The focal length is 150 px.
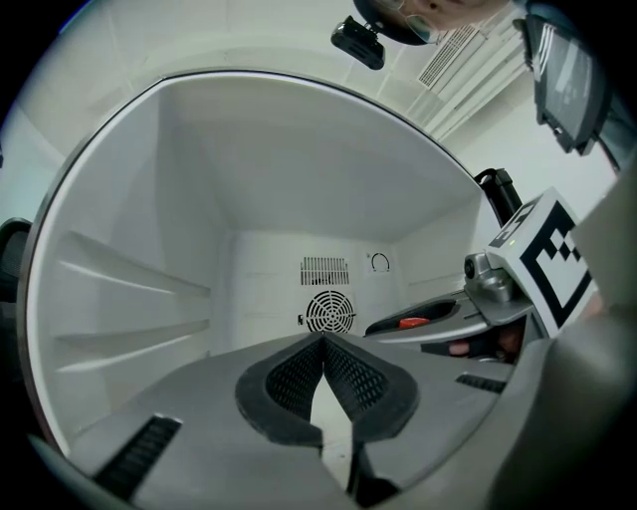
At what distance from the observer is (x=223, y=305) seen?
0.575 ft

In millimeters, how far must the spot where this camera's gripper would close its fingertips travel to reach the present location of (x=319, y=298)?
108

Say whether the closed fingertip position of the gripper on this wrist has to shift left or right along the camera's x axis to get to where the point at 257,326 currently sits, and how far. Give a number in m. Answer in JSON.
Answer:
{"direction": "left", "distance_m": 0.093}

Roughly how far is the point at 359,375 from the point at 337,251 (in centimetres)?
19.6

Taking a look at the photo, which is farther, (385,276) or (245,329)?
(385,276)

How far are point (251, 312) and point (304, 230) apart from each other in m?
0.14

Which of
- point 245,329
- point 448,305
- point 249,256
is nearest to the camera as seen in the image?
point 448,305

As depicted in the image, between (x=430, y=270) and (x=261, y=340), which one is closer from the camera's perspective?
(x=261, y=340)

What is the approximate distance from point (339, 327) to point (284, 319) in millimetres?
83

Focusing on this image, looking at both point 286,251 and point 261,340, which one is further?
point 286,251

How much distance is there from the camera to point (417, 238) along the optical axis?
258 millimetres

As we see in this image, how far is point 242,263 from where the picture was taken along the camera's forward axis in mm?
199

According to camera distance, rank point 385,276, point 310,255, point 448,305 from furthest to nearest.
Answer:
point 385,276, point 310,255, point 448,305

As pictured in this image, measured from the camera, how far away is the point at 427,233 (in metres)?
0.24

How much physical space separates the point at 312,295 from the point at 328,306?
31 mm

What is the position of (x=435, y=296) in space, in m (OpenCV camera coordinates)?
(0.197, 0.069, 0.220)

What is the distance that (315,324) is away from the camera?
20.3 centimetres

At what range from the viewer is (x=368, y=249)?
0.896ft

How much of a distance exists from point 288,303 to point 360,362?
0.15 metres

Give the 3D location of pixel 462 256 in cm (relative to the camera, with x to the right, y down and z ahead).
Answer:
(21.6, 0.0, 18.2)

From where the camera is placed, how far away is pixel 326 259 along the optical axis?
0.787 ft

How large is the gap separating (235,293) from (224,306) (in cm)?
2.3

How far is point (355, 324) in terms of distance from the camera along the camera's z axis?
0.22 metres

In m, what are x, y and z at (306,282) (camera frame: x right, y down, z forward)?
(-0.023, 0.038, 0.219)

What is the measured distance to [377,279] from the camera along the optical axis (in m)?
0.26

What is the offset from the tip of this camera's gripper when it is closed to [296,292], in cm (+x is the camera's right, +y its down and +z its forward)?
(-4.4, -0.2, 10.0)

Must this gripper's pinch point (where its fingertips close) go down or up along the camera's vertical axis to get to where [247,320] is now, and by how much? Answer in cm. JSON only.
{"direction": "down", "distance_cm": 3.1}
